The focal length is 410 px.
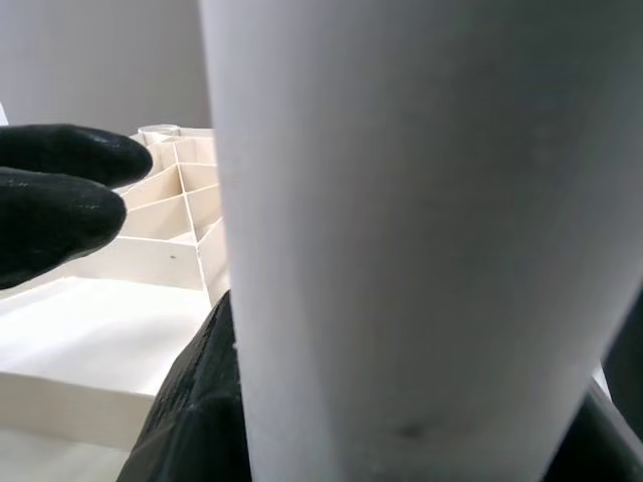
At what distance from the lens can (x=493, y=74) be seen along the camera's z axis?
42 millimetres

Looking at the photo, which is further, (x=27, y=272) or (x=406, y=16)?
(x=27, y=272)

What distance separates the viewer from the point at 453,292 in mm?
50

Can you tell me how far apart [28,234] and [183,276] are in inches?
7.17

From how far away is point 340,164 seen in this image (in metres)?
0.047

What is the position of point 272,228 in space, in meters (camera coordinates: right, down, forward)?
(-0.006, -0.001, 0.055)

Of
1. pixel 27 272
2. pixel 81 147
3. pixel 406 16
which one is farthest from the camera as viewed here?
pixel 81 147

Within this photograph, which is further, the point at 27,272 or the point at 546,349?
the point at 27,272

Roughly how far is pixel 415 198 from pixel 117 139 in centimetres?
16.0

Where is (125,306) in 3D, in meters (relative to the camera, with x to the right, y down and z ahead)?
(-0.129, 0.046, 0.269)

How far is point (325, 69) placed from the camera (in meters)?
0.045

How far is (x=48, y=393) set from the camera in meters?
0.181

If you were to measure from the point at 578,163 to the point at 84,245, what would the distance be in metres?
0.127

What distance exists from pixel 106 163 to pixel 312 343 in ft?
0.481

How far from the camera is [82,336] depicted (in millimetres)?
238

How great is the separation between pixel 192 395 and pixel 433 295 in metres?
0.038

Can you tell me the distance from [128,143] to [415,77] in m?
0.160

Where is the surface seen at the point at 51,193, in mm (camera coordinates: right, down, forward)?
(-76, -12, 115)

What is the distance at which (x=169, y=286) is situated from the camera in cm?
29.2

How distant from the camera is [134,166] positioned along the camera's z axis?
17.2 cm

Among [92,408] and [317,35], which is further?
[92,408]

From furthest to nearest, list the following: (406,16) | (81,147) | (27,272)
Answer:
(81,147)
(27,272)
(406,16)

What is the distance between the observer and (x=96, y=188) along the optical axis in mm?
126
